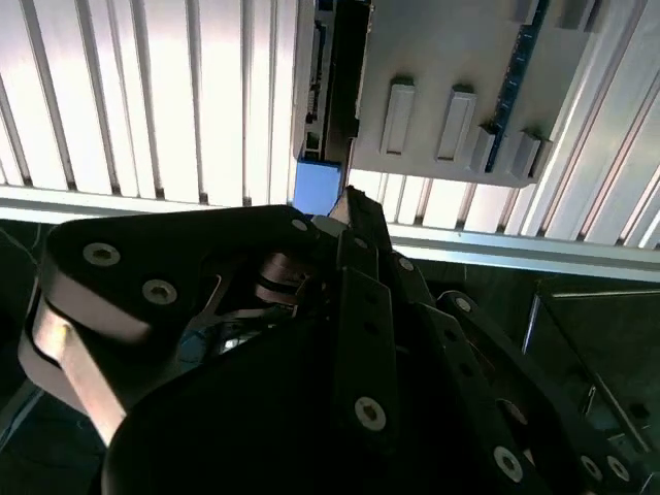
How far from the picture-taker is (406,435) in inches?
2.80

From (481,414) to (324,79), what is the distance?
0.469ft

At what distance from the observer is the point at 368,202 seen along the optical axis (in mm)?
161

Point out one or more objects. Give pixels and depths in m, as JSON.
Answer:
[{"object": "holder", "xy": [453, 72], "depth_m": 0.303}]

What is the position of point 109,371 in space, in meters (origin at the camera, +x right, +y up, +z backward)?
(-0.037, -0.021, -0.068)

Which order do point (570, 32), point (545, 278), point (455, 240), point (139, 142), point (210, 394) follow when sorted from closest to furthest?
point (210, 394), point (570, 32), point (139, 142), point (455, 240), point (545, 278)

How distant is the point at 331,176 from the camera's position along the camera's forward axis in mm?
190

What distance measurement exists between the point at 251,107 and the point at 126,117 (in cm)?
10.5

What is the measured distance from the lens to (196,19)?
0.974 feet

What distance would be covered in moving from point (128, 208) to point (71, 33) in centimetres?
14.7

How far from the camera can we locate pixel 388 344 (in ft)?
0.27

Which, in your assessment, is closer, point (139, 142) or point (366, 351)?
point (366, 351)

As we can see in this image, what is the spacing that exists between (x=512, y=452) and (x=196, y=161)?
0.34 metres

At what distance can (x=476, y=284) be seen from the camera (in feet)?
4.68

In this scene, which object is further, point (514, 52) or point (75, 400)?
point (514, 52)

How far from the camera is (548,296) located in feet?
3.94

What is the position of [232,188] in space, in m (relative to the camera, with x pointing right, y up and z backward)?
(-0.086, 0.051, -0.366)

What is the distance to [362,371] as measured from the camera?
0.237 feet
